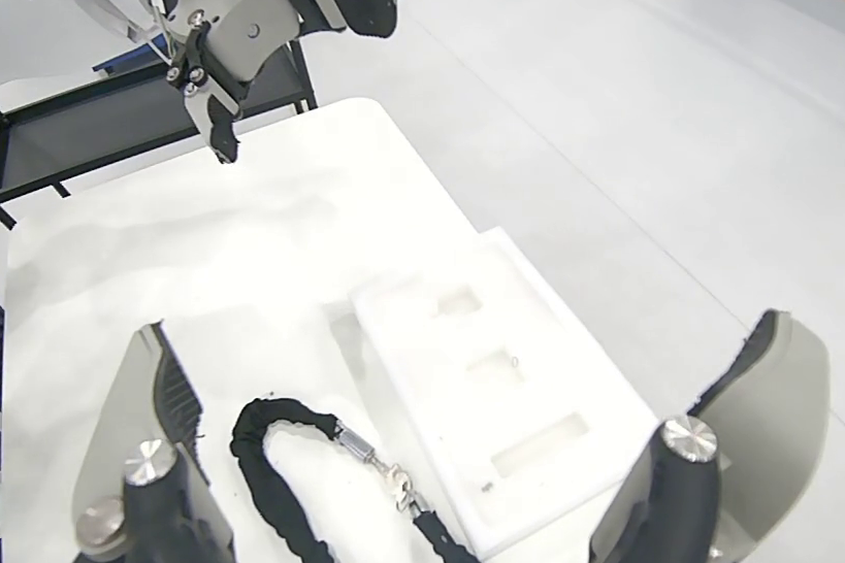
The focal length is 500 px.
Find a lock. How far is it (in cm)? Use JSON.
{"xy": [256, 441], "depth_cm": 49.1}
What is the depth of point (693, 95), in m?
1.73
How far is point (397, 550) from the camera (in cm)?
44.0
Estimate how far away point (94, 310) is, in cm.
60.7
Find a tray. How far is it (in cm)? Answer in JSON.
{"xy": [580, 379], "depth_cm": 48.8}
